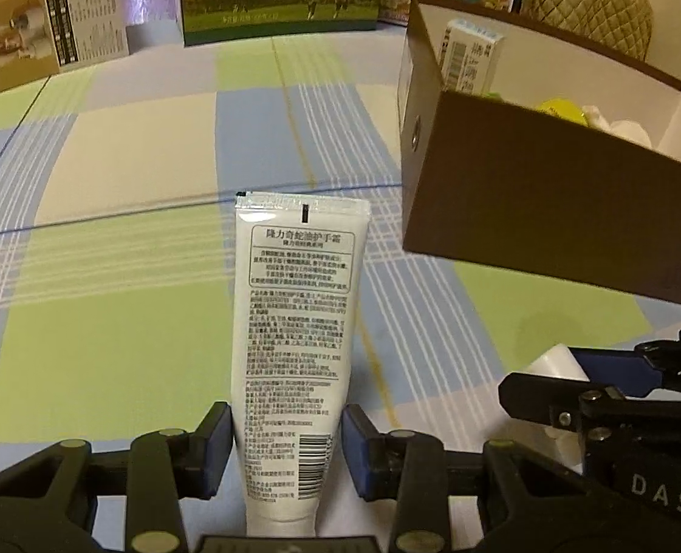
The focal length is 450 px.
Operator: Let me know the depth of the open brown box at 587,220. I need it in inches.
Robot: 10.3 in from the camera.
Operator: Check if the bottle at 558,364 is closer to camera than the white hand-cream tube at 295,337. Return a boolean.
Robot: false
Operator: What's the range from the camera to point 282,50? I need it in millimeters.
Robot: 513 mm or so.
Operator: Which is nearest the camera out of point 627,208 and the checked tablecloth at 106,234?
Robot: The nearer one is point 627,208.
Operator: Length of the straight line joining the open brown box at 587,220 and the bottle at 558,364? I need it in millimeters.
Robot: Just about 138 mm.
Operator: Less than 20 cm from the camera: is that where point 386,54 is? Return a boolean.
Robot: false
